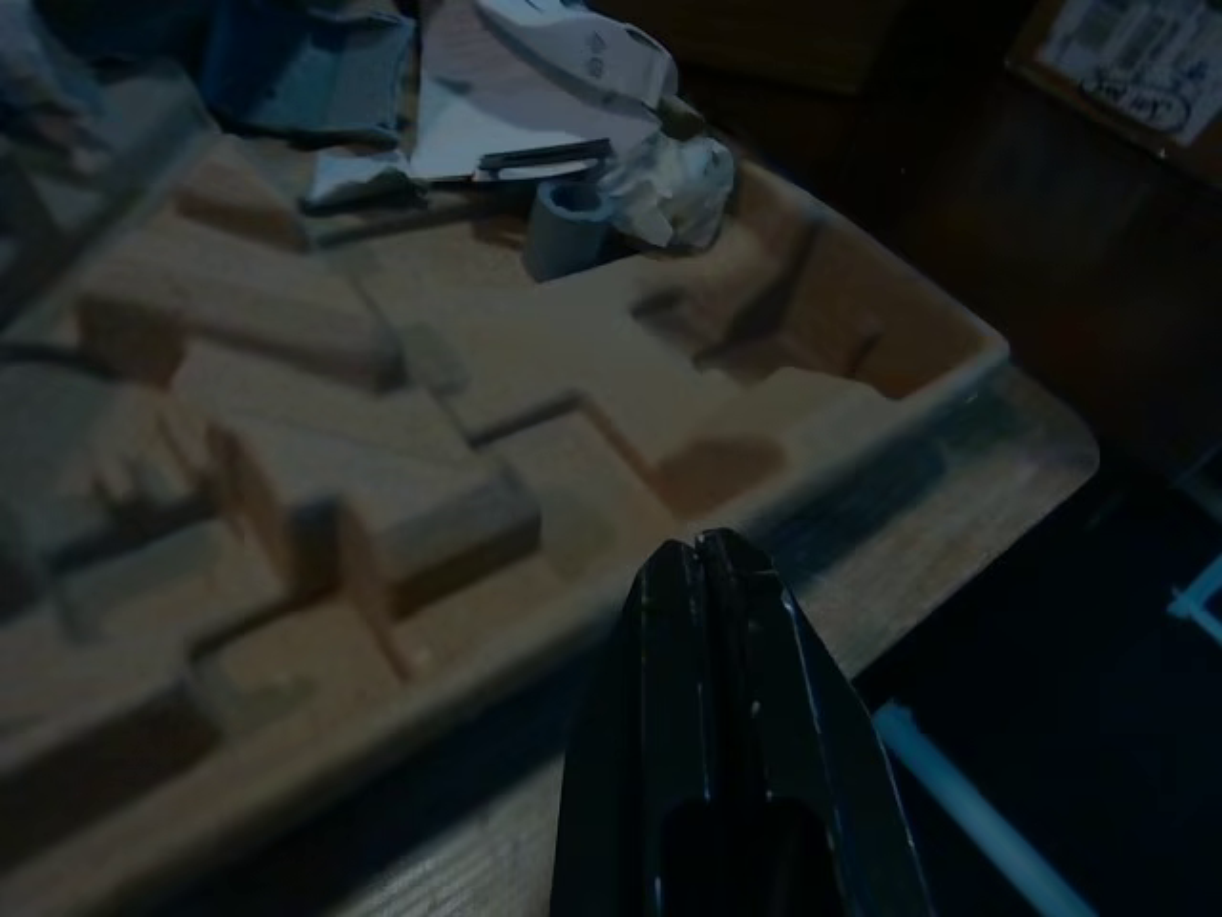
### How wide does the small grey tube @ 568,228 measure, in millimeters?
~27 millimeters.

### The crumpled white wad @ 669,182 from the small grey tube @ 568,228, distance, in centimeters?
~4.2 centimeters.

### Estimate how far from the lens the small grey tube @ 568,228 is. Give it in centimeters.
~26.5 centimeters.

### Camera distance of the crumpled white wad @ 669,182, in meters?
~0.276 meters.

